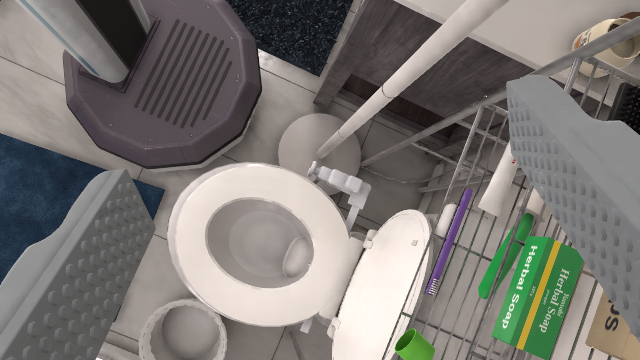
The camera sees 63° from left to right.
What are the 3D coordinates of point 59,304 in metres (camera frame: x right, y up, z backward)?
(-0.053, -0.026, -0.107)

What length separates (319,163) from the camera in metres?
1.68

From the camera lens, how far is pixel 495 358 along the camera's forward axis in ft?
2.93

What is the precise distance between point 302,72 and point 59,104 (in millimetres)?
765

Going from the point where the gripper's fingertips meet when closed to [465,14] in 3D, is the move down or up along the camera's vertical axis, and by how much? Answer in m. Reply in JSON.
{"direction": "up", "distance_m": 0.165}

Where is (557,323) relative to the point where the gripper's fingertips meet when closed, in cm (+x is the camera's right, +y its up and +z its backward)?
(23.9, -14.9, -37.8)

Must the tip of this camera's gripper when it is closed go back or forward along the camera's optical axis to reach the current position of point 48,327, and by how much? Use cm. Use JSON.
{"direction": "back", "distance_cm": 4.4}

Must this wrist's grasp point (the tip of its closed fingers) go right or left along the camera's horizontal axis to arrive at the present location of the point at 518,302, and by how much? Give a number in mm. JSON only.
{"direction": "right", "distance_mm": 202}

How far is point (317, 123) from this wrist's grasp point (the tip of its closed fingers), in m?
1.55

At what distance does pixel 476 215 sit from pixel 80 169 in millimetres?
1214

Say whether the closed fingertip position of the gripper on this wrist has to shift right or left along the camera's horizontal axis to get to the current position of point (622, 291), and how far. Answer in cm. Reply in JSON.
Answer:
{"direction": "right", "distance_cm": 5.2}

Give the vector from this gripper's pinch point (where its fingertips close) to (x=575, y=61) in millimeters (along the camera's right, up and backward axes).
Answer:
(294, 131, -454)

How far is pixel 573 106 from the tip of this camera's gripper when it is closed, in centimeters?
6.5

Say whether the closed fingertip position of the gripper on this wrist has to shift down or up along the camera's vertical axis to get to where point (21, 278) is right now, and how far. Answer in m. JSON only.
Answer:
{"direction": "down", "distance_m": 0.026}

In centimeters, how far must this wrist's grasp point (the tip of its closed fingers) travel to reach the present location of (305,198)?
108.2

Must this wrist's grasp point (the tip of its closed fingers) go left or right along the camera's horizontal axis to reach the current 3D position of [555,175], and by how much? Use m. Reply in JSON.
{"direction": "right", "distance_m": 0.051}

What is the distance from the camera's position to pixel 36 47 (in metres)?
1.62

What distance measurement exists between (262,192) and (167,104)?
412 millimetres

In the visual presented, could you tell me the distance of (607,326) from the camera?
54.8cm

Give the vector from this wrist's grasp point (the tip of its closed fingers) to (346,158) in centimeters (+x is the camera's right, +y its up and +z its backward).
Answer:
(8.6, 6.4, -154.5)
